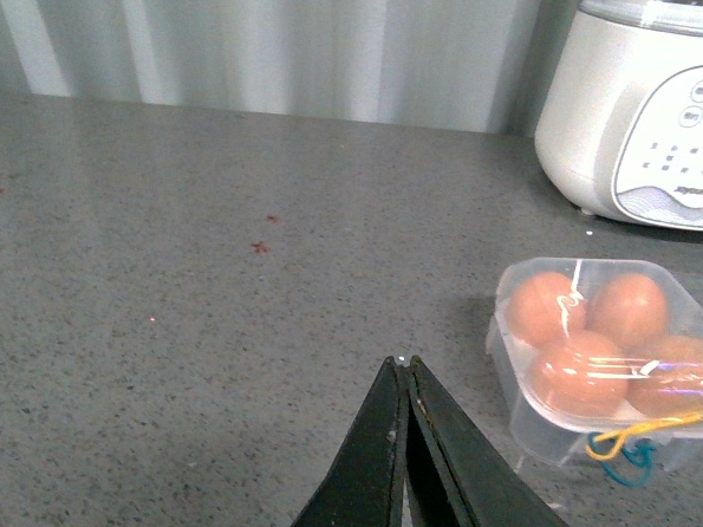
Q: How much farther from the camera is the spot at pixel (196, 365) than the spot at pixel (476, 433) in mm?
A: 187 millimetres
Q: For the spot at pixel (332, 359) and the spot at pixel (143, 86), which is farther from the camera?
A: The spot at pixel (143, 86)
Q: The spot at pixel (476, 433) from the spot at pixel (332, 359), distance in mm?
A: 202 millimetres
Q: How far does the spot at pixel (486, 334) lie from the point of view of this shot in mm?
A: 299 millimetres
